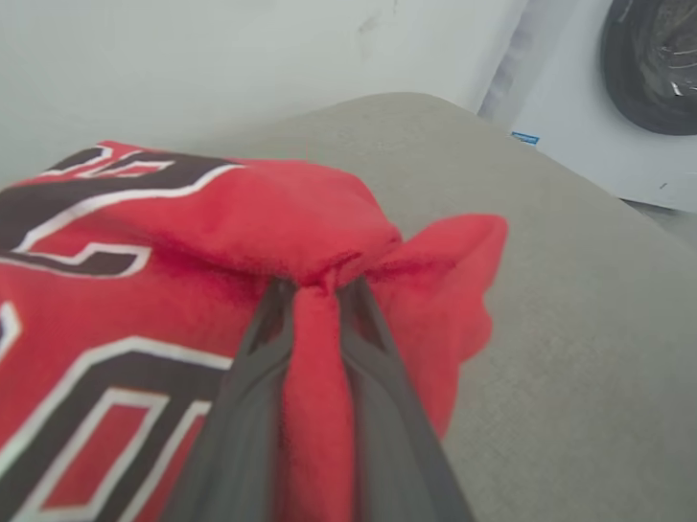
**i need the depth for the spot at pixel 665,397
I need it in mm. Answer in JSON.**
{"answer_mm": 326}

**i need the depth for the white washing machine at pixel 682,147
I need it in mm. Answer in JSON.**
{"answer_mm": 1081}

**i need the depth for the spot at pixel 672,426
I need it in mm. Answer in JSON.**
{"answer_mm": 310}

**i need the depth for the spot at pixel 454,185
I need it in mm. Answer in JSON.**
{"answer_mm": 436}

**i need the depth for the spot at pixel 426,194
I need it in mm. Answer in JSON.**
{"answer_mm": 412}

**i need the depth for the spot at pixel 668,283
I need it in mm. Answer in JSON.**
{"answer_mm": 424}

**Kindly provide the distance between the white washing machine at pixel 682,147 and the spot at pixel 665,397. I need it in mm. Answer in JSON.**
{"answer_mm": 1002}

